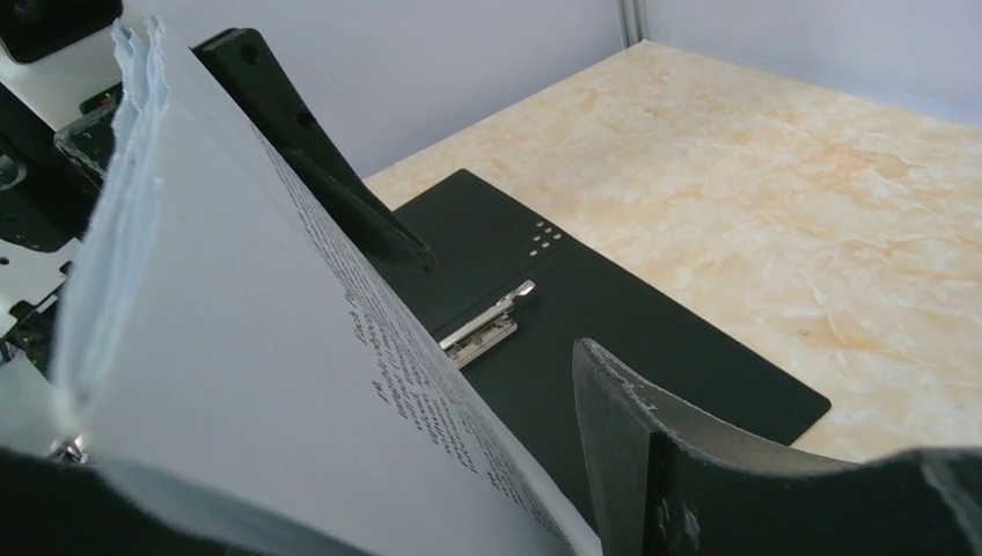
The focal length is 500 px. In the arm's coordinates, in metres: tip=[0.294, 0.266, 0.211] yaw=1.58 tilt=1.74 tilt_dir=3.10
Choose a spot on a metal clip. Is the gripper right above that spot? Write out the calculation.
Metal clip: at (492, 324)
Spot straight below the gripper: below the picture
Offset right in the picture ~ -0.047 m
Offset up in the picture ~ 0.210 m
Picture right, in the arm's axes = (cos(yaw), sin(yaw)) = (cos(1.58), sin(1.58)) = (-0.009, 1.000)
Picture up, in the arm's axes = (-sin(yaw), cos(yaw)) = (-1.000, -0.009)
Move = offset right * picture right + offset up * picture up = -0.047 * (-0.009, 1.000) + 0.210 * (-1.000, -0.009) = (-0.210, -0.049) m
New position = tip + move = (0.294, 0.266) + (-0.210, -0.049) = (0.084, 0.217) m
Length of the move = sqrt((-0.210)**2 + (-0.049)**2) = 0.216 m
Lined up (within 0.02 m)? 0.216 >= 0.02, so no
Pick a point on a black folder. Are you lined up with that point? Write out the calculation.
Black folder: at (478, 228)
Spot straight below the gripper: below the picture
Offset right in the picture ~ -0.061 m
Offset up in the picture ~ 0.359 m
Picture right, in the arm's axes = (cos(yaw), sin(yaw)) = (cos(1.58), sin(1.58)) = (-0.009, 1.000)
Picture up, in the arm's axes = (-sin(yaw), cos(yaw)) = (-1.000, -0.009)
Move = offset right * picture right + offset up * picture up = -0.061 * (-0.009, 1.000) + 0.359 * (-1.000, -0.009) = (-0.358, -0.064) m
New position = tip + move = (0.294, 0.266) + (-0.358, -0.064) = (-0.064, 0.202) m
Length of the move = sqrt((-0.358)**2 + (-0.064)**2) = 0.364 m
Lined up (within 0.02 m)? 0.364 >= 0.02, so no
